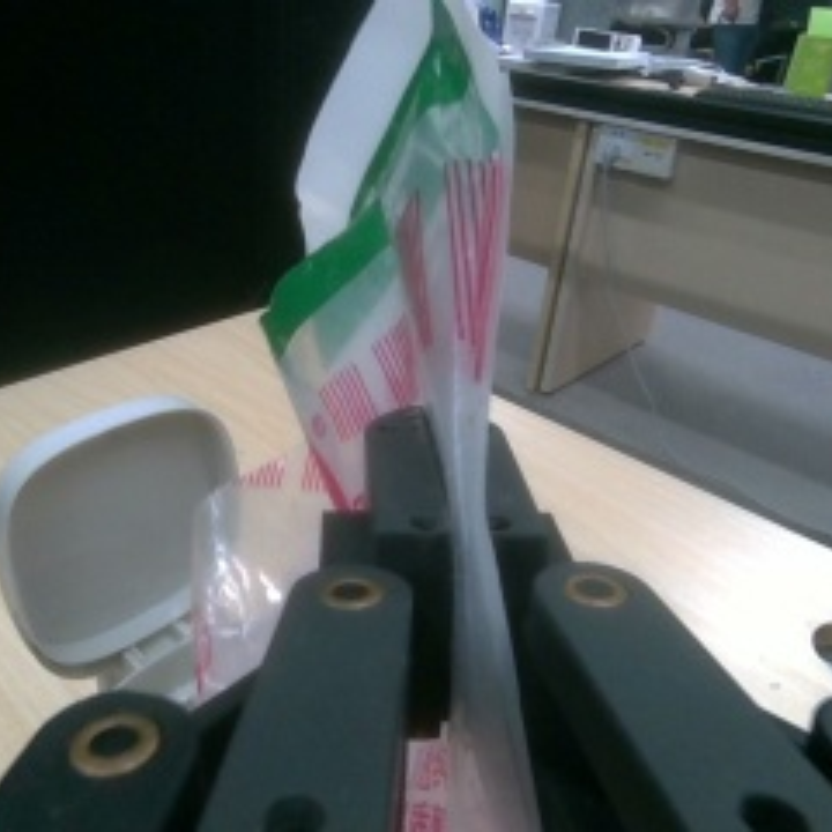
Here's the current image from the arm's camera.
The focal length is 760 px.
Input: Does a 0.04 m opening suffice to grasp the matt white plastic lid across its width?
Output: nope
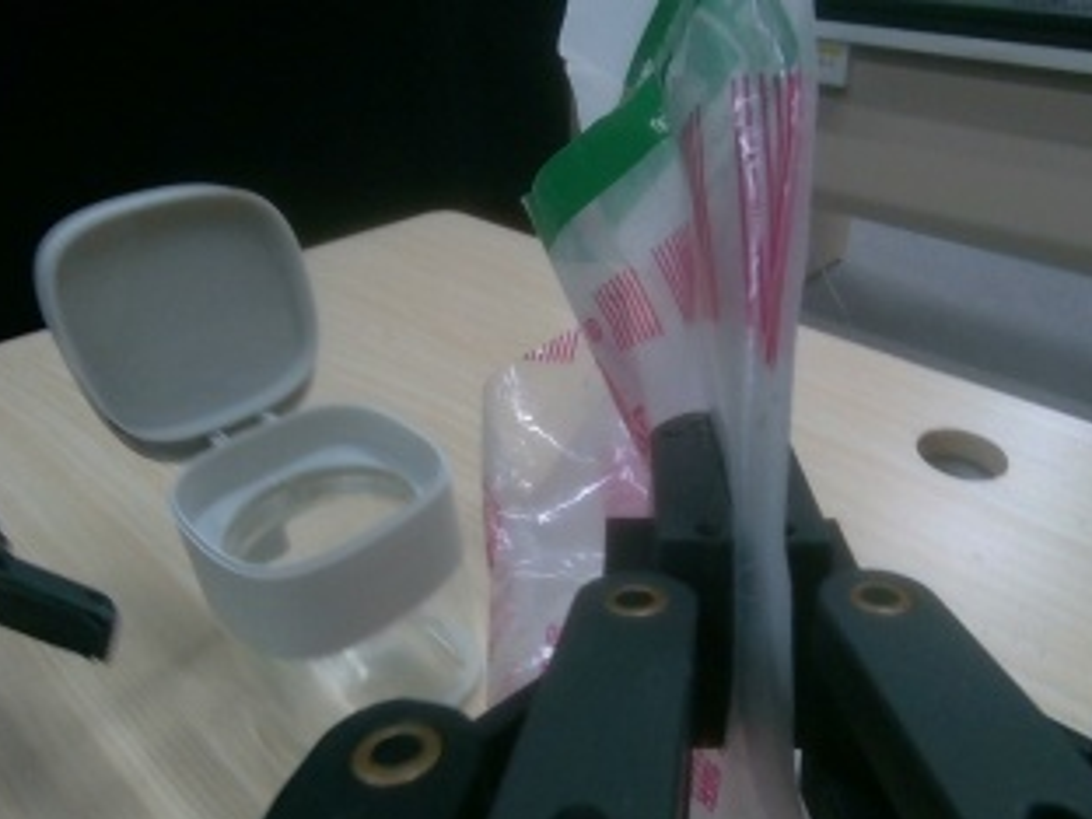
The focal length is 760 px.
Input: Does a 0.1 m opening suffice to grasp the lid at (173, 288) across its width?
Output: yep
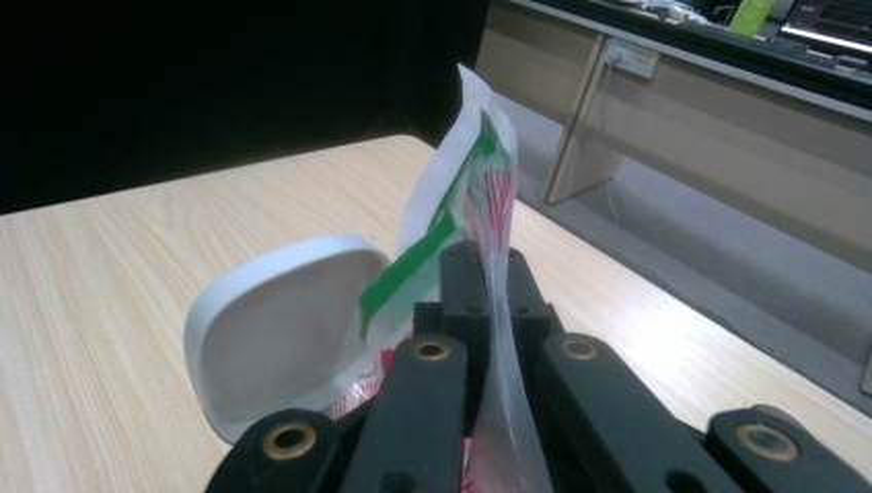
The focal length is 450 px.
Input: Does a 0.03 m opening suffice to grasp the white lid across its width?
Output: nope
